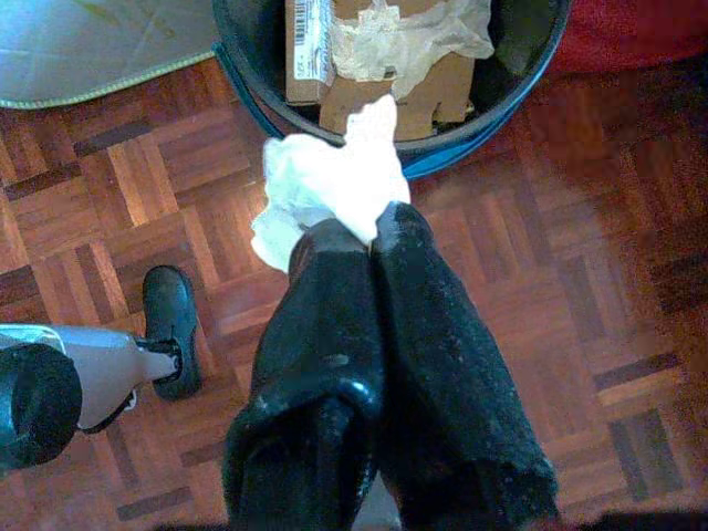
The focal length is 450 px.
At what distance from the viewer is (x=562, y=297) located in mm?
629

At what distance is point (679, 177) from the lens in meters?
0.608

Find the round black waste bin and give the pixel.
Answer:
[520, 66]

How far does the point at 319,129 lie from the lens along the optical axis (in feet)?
1.239

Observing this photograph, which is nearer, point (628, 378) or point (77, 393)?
point (77, 393)

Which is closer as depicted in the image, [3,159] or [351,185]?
[351,185]

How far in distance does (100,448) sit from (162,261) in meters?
0.309

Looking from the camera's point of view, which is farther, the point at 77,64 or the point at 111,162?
the point at 111,162

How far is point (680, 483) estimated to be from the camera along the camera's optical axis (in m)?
0.639

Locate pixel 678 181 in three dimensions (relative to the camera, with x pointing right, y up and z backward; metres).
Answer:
(0.452, 0.109, -0.609)

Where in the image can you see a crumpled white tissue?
(326, 183)

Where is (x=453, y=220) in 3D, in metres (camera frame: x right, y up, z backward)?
(0.144, 0.057, -0.636)

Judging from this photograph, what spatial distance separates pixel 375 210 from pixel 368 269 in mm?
16

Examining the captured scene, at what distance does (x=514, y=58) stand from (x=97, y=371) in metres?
0.469

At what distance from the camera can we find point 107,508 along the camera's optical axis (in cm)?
68.6

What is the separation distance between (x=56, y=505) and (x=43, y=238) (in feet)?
1.372

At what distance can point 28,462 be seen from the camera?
288 mm

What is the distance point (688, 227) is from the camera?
0.613m

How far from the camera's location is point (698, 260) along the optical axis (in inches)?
24.19
